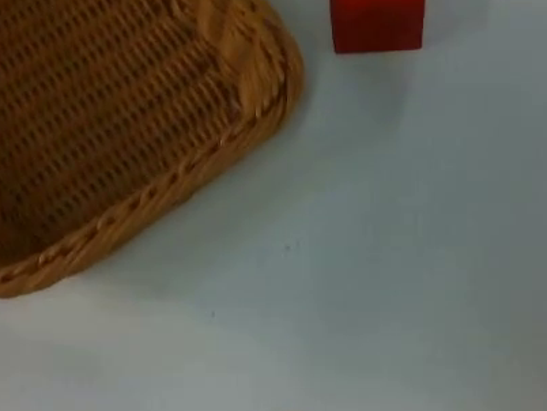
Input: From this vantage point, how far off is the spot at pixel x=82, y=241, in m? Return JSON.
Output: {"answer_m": 0.38}
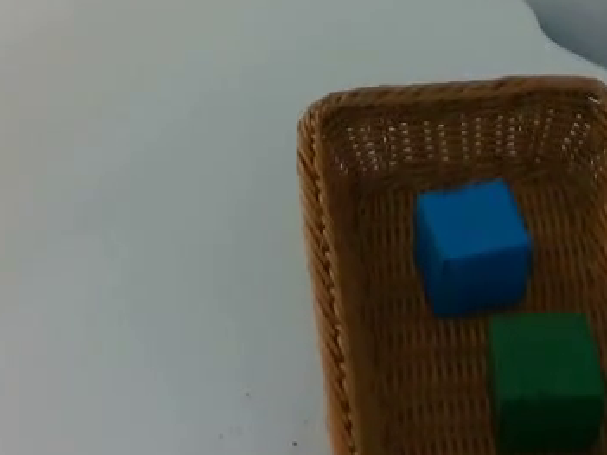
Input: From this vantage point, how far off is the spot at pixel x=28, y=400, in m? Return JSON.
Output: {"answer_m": 0.56}
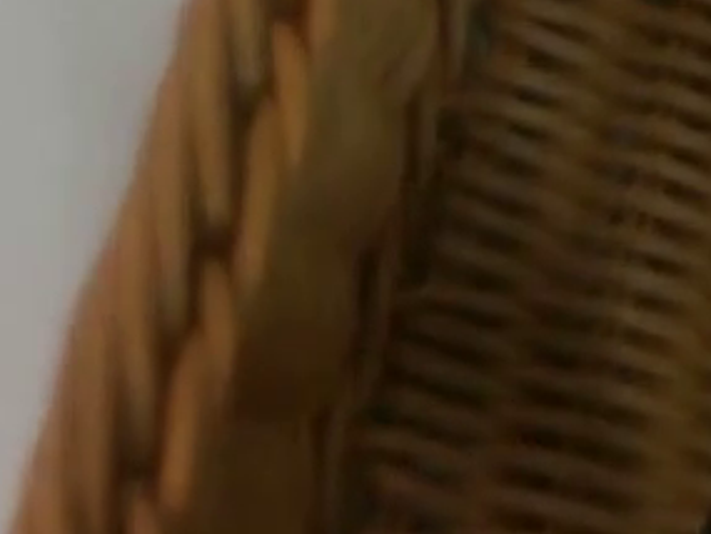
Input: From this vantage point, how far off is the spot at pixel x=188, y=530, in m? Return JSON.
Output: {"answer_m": 0.14}
